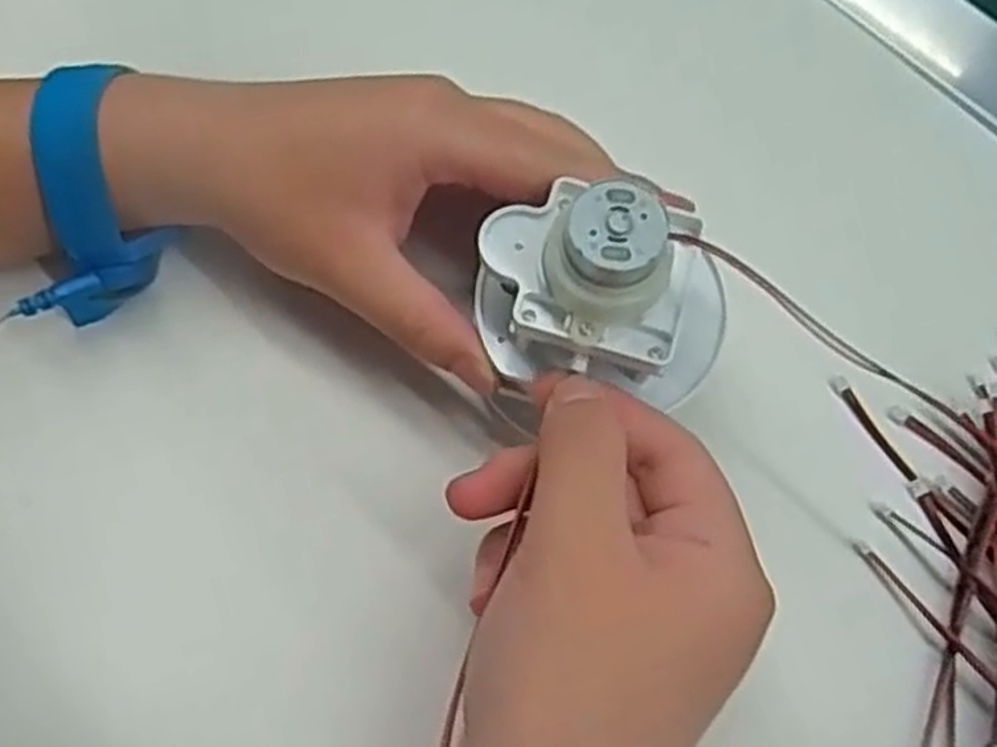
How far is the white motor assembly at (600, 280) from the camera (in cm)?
25.4
